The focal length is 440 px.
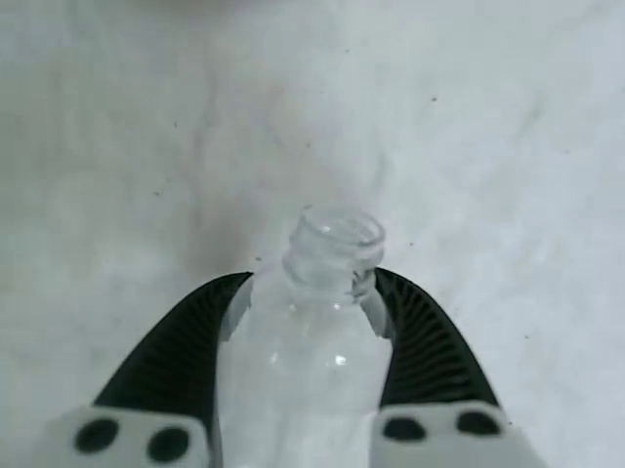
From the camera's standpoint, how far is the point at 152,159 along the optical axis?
131 millimetres

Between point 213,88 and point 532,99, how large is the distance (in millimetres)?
96

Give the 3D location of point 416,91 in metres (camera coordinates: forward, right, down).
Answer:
(0.132, 0.029, -0.043)

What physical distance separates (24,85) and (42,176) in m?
0.026

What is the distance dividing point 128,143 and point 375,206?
0.076 metres

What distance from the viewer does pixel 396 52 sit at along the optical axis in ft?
0.425

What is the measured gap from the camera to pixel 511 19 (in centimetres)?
13.0

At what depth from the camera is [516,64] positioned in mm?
133

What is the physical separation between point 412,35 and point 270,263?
0.266ft

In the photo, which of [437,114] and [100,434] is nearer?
[100,434]

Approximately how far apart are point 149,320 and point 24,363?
4.4 centimetres

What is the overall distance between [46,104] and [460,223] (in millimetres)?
129

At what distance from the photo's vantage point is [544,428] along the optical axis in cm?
16.1

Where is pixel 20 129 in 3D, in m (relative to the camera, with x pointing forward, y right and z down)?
(0.126, -0.086, -0.030)

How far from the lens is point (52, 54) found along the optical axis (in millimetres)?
122

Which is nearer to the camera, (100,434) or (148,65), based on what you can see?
(100,434)

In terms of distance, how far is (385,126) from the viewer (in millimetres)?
134

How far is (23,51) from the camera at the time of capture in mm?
121

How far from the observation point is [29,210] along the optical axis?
0.431ft

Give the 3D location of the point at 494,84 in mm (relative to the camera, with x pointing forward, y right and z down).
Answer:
(134, 52, -45)
